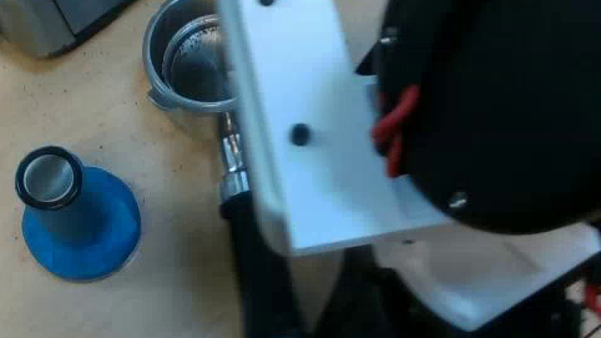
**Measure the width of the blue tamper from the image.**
About 4.8 cm.

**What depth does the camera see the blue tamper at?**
The blue tamper sits about 29.4 cm away.

